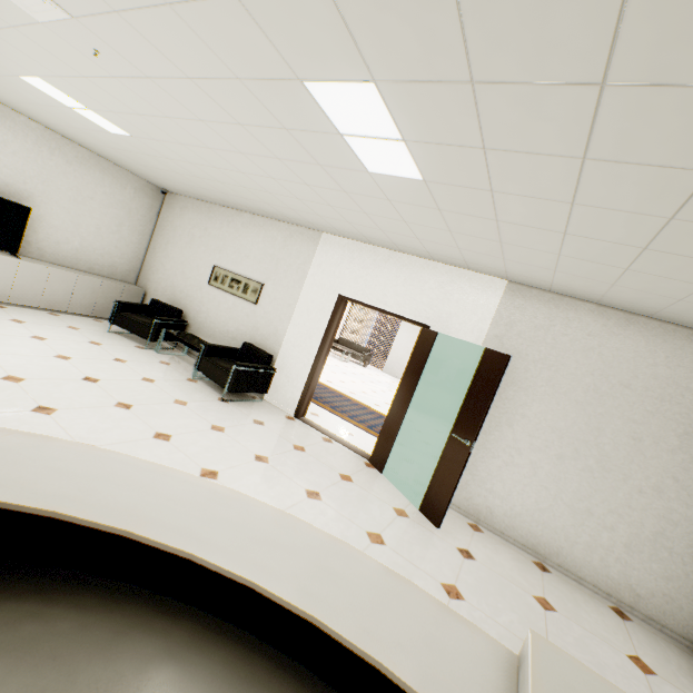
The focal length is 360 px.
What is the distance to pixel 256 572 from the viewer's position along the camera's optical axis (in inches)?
38.1

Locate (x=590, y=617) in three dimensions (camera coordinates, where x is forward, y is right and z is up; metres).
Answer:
(3.41, 2.30, -2.56)

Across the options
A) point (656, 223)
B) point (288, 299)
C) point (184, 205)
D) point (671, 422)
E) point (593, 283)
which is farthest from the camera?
point (184, 205)

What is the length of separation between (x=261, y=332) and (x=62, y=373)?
2.86 m

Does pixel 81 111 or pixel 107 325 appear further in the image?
pixel 107 325

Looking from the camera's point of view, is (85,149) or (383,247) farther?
(85,149)

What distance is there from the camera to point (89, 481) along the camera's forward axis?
1.07 metres

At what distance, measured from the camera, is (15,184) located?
19.1 feet

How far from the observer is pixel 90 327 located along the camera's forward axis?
21.1 feet

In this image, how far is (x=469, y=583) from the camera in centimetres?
323

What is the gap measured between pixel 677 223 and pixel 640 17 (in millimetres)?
1404

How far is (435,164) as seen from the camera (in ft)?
7.76

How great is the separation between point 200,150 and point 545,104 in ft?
12.2

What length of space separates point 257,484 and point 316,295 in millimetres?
3254

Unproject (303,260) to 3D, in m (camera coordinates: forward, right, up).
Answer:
(6.05, -0.74, 1.47)

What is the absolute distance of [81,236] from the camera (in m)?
6.86

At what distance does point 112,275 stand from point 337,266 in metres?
5.21

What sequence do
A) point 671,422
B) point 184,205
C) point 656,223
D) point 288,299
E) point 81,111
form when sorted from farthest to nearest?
point 184,205 → point 288,299 → point 81,111 → point 671,422 → point 656,223

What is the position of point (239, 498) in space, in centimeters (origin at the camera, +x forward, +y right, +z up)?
(125, -38, -53)

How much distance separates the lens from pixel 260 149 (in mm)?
3278

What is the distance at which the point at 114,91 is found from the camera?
3212 mm

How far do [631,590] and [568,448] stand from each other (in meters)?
1.48

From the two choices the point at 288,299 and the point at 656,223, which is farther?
the point at 288,299
